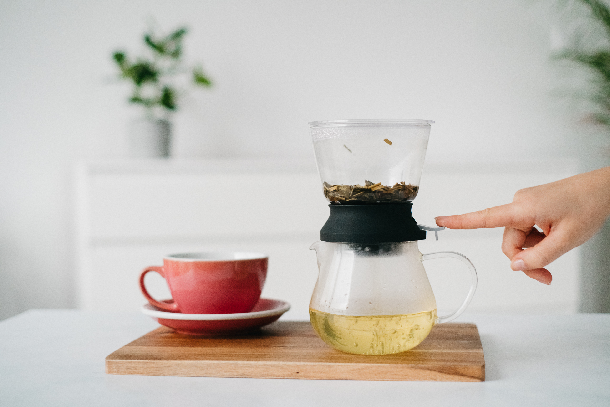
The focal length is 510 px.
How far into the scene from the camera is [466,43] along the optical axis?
241 cm

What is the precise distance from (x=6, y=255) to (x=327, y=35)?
1.84 meters

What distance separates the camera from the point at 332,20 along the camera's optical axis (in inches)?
94.2

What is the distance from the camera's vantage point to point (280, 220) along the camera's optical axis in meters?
1.97

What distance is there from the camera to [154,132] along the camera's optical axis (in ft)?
6.77

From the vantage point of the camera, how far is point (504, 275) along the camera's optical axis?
2.03 meters

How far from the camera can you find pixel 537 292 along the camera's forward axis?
2043mm

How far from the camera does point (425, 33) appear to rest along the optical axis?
240cm

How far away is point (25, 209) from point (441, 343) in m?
2.27

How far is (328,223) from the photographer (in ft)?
2.11

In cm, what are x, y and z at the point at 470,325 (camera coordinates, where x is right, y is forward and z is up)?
(25, 76, -18)

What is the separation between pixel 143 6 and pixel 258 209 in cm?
117

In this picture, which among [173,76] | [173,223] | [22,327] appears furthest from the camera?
[173,76]

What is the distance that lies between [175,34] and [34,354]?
165 cm

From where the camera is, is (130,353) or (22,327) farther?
(22,327)

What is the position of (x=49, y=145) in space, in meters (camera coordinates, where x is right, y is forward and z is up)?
(-1.18, 2.35, 0.27)

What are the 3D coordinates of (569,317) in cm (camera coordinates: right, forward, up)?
(46, 89, -20)

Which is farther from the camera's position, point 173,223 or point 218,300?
point 173,223

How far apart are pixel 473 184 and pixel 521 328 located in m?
1.24

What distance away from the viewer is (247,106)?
2.39 m

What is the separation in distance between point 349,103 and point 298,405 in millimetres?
2044

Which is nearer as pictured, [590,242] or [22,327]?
[22,327]

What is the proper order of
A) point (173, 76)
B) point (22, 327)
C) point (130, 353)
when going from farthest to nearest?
point (173, 76) → point (22, 327) → point (130, 353)
